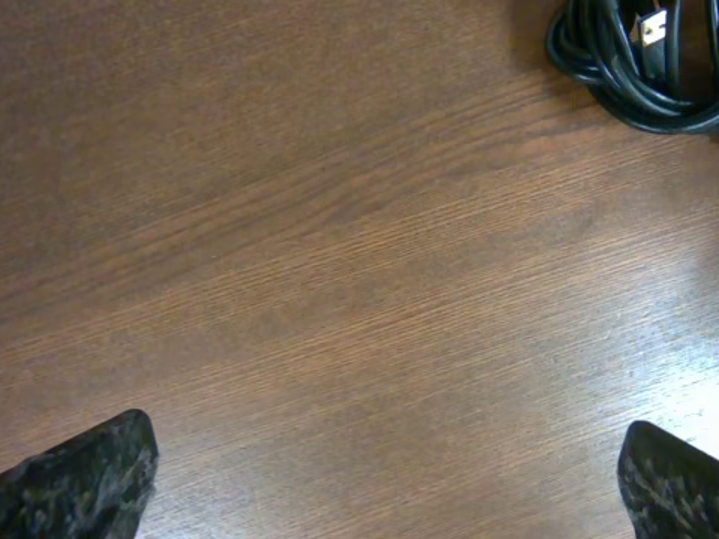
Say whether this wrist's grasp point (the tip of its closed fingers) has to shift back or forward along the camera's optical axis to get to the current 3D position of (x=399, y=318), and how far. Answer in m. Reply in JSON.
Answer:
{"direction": "forward", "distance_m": 0.180}

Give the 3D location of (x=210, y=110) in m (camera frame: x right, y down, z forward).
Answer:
(-0.080, -0.086, 0.268)

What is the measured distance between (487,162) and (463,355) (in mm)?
110

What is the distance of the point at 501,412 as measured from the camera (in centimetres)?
27.8

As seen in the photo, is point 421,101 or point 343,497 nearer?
point 421,101

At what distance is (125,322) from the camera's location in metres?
0.280

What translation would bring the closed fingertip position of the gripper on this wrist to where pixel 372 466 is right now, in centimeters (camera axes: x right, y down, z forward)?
(0.1, 8.1, 18.8)

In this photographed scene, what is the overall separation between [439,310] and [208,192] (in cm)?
14.3

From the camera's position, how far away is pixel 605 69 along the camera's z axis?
0.225 metres

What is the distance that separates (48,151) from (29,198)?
0.027 m

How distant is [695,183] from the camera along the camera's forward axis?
264mm

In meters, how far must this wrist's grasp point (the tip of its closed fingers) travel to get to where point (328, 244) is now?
0.185

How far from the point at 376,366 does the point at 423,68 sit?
0.550ft

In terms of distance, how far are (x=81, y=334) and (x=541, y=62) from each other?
296 millimetres

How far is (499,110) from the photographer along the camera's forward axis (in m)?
0.263

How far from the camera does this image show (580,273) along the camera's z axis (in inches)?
10.63

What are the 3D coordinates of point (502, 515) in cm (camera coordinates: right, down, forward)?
(8.6, 14.8, 28.4)

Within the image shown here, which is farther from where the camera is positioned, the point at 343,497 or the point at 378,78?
the point at 343,497

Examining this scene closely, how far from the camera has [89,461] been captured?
7.6 cm

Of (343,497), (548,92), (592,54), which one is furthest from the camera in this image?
(343,497)

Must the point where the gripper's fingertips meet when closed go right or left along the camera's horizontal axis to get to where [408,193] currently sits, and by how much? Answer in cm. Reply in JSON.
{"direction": "right", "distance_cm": 2.1}

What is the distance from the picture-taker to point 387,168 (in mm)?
268

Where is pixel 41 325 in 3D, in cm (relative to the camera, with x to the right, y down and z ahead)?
(-17.5, 3.1, 28.1)

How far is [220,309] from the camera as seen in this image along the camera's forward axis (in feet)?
0.910

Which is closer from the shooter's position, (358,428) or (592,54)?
(592,54)

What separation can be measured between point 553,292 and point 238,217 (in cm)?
18.2

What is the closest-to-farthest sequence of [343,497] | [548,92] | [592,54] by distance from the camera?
1. [592,54]
2. [548,92]
3. [343,497]
